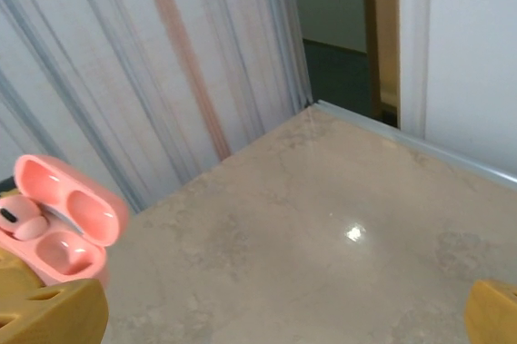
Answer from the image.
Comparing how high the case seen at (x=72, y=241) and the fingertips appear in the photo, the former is higher.
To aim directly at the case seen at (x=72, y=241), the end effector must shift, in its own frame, down.
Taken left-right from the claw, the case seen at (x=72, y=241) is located 93 mm left.
